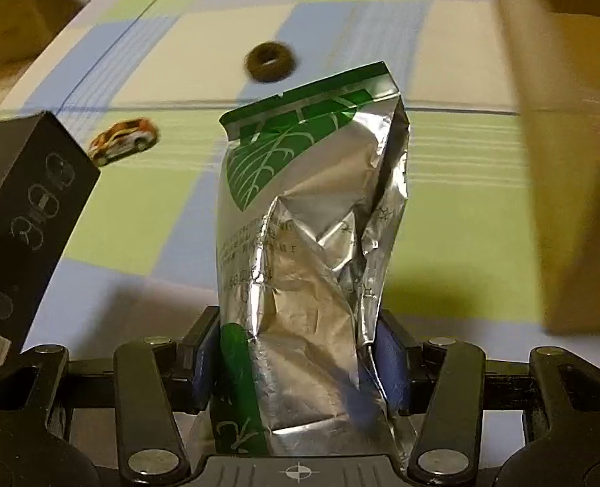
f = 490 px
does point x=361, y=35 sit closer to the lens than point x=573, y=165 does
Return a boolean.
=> False
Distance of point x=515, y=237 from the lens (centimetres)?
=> 27.9 cm
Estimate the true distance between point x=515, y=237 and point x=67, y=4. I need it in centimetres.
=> 134.5 cm
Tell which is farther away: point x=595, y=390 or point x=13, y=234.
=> Point x=13, y=234
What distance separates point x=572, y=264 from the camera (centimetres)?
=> 18.4 cm
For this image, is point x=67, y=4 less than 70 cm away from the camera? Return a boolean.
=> False
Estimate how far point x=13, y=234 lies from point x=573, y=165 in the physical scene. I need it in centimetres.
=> 22.6 cm
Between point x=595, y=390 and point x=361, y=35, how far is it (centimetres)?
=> 42.3 cm
